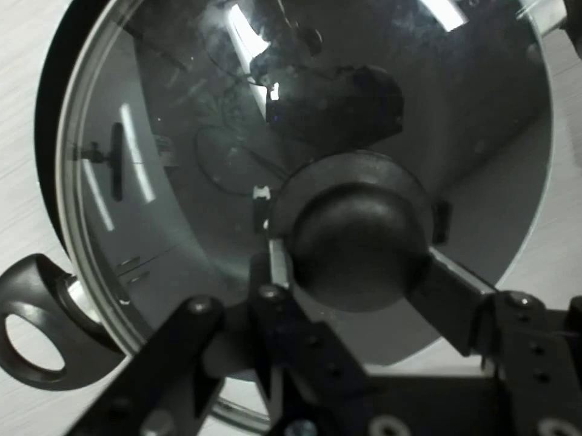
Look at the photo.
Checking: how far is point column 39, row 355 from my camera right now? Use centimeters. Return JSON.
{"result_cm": 39.1}
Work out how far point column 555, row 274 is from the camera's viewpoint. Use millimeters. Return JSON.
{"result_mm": 361}
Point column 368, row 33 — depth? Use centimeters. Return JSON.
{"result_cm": 18.9}
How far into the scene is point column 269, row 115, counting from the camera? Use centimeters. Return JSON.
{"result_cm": 19.9}
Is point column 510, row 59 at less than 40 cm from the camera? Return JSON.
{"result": true}
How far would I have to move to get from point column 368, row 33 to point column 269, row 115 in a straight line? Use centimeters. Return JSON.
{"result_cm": 5.4}
